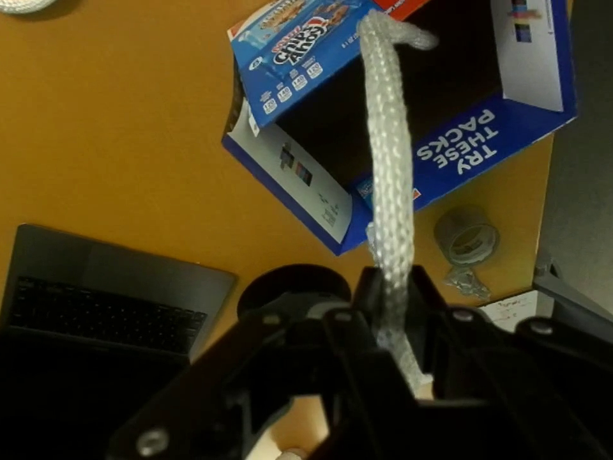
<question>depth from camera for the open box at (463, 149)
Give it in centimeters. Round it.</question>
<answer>I'd say 44 cm.</answer>
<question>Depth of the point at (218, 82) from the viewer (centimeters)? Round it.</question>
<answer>About 55 cm.</answer>
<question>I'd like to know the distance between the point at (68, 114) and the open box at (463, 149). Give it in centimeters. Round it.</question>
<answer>It's about 44 cm.</answer>
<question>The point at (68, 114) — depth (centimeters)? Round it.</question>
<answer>54 cm, roughly.</answer>
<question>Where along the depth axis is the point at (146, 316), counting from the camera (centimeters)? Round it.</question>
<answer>I'd estimate 76 cm.</answer>
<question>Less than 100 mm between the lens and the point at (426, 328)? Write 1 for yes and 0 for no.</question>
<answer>0</answer>
